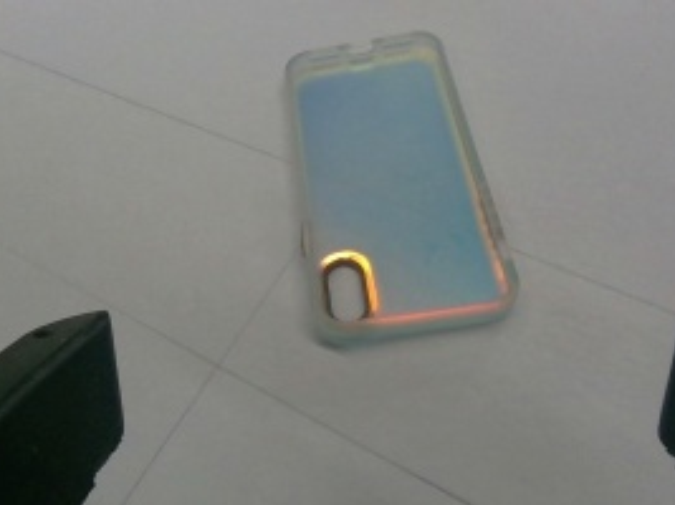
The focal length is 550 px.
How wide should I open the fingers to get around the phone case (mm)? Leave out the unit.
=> 78
